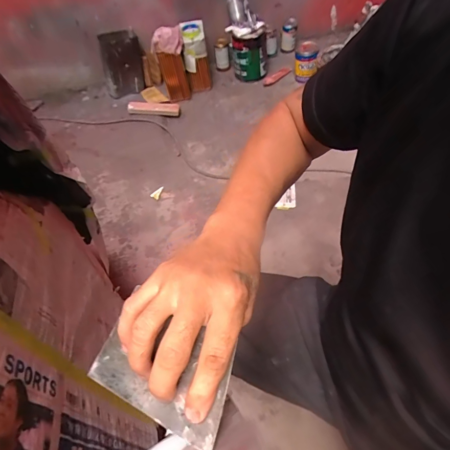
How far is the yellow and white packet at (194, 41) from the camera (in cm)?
140.5
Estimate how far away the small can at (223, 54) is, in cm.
157.9
